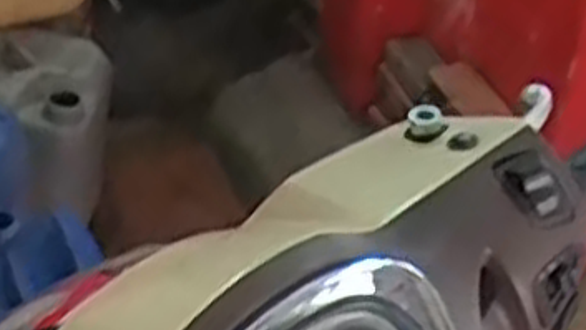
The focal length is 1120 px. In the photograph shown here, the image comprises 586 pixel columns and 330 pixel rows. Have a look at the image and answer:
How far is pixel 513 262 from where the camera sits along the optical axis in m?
0.477

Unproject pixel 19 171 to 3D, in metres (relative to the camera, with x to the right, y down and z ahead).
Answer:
(-0.434, 0.011, 1.803)

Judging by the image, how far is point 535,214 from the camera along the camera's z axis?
19.07 inches

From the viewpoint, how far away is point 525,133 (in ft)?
1.624

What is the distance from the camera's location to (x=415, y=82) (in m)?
2.309

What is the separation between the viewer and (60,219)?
159.6 centimetres

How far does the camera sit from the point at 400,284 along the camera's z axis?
17.06 inches

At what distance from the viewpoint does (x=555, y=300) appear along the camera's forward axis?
1.608ft

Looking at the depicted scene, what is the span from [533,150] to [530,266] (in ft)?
0.168

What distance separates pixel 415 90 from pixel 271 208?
1843 mm

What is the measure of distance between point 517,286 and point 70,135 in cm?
156.5

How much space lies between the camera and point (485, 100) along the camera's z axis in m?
2.256

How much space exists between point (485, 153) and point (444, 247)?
5.0 cm

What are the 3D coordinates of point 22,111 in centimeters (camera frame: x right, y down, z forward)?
(-45.3, -8.8, 191.1)

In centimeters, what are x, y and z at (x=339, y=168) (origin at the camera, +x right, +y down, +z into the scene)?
(2.1, 0.2, 50.2)

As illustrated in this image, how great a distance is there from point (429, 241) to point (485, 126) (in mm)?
78

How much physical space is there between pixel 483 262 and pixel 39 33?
5.712 ft

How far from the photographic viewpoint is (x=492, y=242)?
0.473 m
